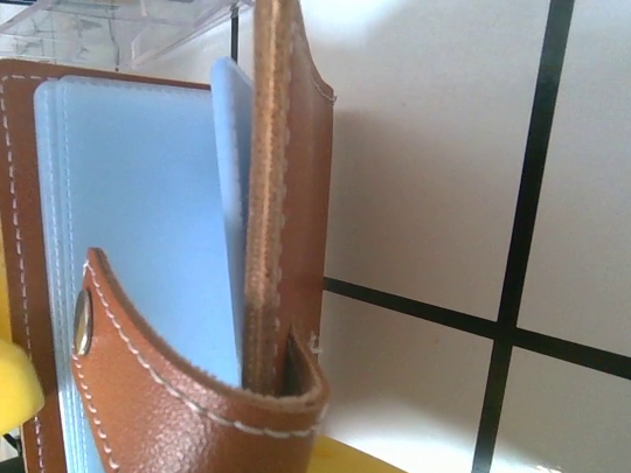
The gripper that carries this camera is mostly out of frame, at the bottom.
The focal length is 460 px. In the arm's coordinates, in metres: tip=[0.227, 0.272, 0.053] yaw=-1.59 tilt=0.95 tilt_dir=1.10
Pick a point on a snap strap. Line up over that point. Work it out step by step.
Snap strap: pixel (177, 409)
Going straight down, the gripper lands at: (399, 405)
Error right in the image ≈ 0.022 m, ignoring height (the point only appears left of the landing spot because of the viewpoint)
Error up in the image ≈ 0.024 m
Image right, in the arm's axes = (cos(yaw), sin(yaw)) = (cos(-1.59), sin(-1.59)) = (-0.019, -1.000)
Image up, in the arm's axes = (-sin(yaw), cos(yaw)) = (1.000, -0.019)
Move = error right × image right + error up × image up = 0.022 × (-0.019, -1.000) + 0.024 × (1.000, -0.019) = (0.024, -0.022) m
New position = tip + move = (0.227, 0.272) + (0.024, -0.022) = (0.251, 0.250) m
Length of the move = √(0.024² + (-0.022)²) = 0.033 m
Already lined up (within 0.02 m)? 0.033 ≥ 0.02, so no
